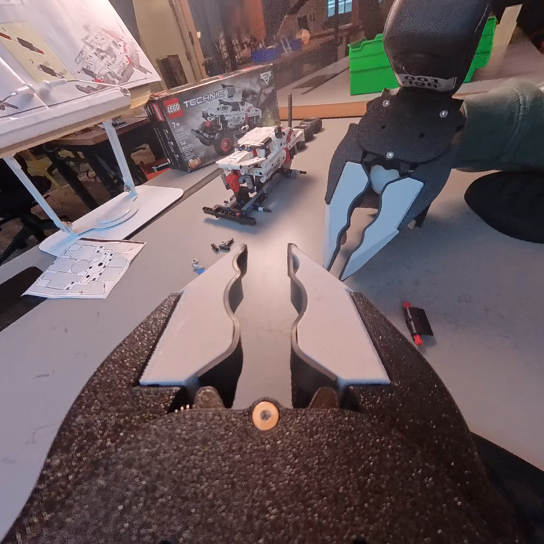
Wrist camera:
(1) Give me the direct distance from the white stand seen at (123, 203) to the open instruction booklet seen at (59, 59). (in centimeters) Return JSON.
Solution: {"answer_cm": 20.4}
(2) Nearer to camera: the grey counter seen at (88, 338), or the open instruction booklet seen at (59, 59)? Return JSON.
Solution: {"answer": "grey counter"}
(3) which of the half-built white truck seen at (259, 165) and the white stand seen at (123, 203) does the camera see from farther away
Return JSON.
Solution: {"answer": "white stand"}
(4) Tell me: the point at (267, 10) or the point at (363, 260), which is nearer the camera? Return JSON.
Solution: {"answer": "point at (363, 260)"}
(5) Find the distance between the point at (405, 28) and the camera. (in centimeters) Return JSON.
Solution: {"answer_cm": 11.4}
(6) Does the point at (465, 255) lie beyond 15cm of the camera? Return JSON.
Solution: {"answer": true}
